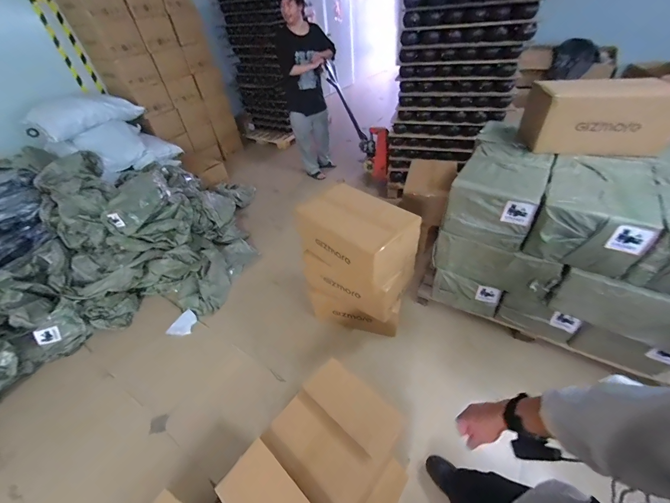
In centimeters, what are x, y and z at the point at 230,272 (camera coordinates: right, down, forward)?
(-82.4, 16.9, 223.7)

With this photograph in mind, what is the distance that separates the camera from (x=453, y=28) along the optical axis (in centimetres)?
210.3

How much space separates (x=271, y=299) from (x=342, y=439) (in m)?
1.427

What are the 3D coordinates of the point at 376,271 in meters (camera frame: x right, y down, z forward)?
(0.180, 0.089, 1.239)

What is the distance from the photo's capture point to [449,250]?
147.4 centimetres

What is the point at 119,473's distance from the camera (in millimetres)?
1388

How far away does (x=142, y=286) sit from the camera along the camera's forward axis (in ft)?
6.767

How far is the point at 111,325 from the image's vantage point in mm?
1939

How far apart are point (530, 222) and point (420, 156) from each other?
169.1 centimetres

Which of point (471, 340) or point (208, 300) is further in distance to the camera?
point (208, 300)

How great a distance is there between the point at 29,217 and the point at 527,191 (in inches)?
120.54

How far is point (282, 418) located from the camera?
0.942 meters

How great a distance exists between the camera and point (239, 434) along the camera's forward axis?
1497mm

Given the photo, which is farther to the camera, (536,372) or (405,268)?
(536,372)

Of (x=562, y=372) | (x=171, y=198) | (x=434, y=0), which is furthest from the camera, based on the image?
(x=171, y=198)

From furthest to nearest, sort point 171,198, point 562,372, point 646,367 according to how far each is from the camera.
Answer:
point 171,198 > point 562,372 > point 646,367

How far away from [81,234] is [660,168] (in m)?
3.378

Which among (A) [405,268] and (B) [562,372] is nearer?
(A) [405,268]

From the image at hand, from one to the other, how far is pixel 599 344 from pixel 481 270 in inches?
25.05

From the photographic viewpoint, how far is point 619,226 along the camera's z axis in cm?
101.5

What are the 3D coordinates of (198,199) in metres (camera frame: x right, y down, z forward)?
(-1.193, -0.457, 2.497)

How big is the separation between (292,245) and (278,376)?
1359 millimetres

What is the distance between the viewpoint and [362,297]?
145.5 centimetres
